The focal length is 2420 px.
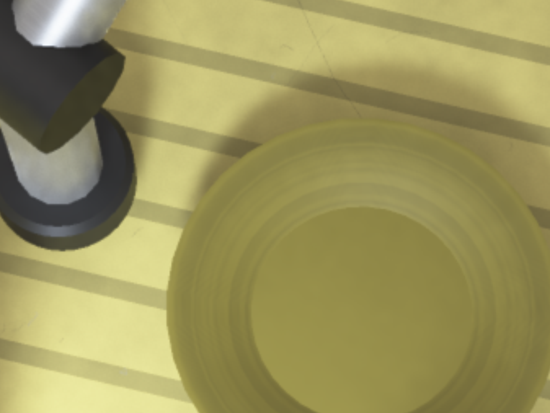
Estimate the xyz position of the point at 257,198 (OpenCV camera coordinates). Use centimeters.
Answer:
(-0.9, -0.4, 121.4)

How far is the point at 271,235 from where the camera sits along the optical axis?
47.88 inches

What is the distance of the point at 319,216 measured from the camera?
122.1cm

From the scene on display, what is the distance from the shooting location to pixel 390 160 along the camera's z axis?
121.9 cm

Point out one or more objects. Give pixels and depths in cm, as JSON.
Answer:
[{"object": "plate", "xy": [363, 309], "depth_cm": 120.8}]

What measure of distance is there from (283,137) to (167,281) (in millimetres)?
93

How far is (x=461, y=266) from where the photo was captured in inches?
47.80

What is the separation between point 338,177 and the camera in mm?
1221

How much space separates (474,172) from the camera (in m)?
1.213

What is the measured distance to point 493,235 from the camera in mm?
1210

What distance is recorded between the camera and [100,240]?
121.7 centimetres

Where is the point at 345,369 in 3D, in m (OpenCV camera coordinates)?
(0.035, 0.081, 1.199)
